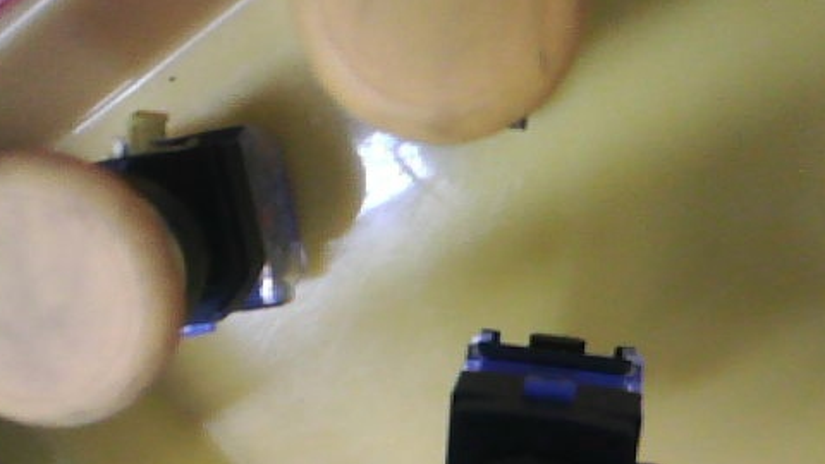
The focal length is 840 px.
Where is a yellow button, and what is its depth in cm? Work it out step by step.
Position in the image: (440, 21)
Endpoints: (298, 28), (581, 28)
Size in the image = 581 − 298 = 283 px
Actual size ≈ 3.6 cm
Depth = focal length × actual size ÷ size in the image = 840 × 3.6 ÷ 283 = 10.7 cm
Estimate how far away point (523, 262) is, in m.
0.193
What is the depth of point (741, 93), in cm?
18.4
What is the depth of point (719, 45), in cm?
18.2
